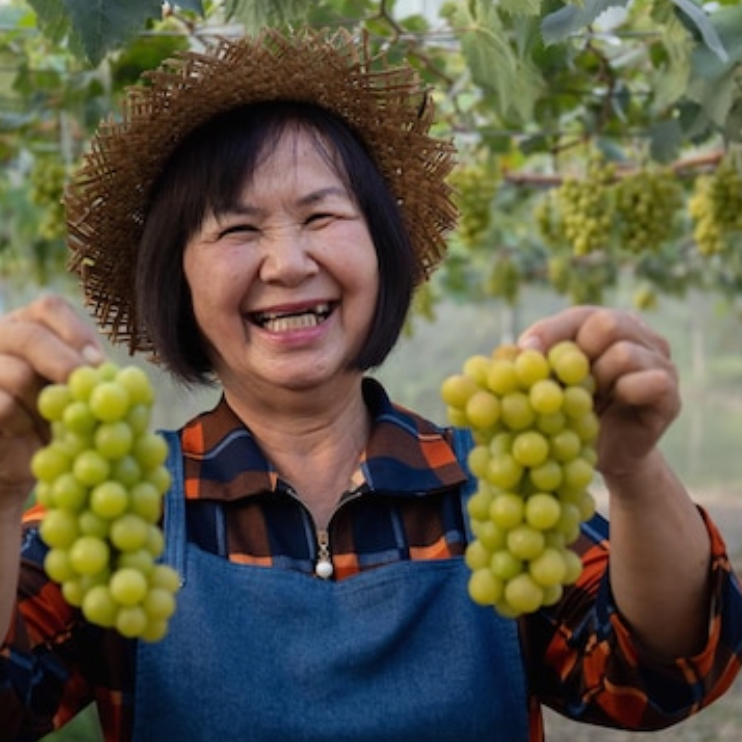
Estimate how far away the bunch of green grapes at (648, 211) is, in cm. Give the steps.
Edges: (648, 168), (648, 250)
True span: about 24.7 cm
Span in pixels = 250 - 168 = 82 px
Focal length: about 1180 px
Distance from the camera = focal length * true span / span in pixels = 1180 * 24.7 / 82 = 355.4 cm
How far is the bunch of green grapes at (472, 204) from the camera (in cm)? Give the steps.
Edges: (483, 164), (465, 244)
True span: about 26.3 cm
Span in pixels = sqrt((483 - 465)^2 + (244 - 164)^2) = 82 px
Distance from the camera = focal length * true span / span in pixels = 1180 * 26.3 / 82 = 378.5 cm
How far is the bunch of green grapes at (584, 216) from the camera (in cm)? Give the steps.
Edges: (586, 169), (588, 255)
True span: about 26.2 cm
Span in pixels = sqrt((588 - 586)^2 + (255 - 169)^2) = 86 px
Distance from the camera = focal length * true span / span in pixels = 1180 * 26.2 / 86 = 359.5 cm
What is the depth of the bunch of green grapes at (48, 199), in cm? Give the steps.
Edges: (49, 157), (45, 239)
True span: about 26.0 cm
Span in pixels = sqrt((49 - 45)^2 + (239 - 157)^2) = 82 px
Distance from the camera = focal length * true span / span in pixels = 1180 * 26.0 / 82 = 374.1 cm
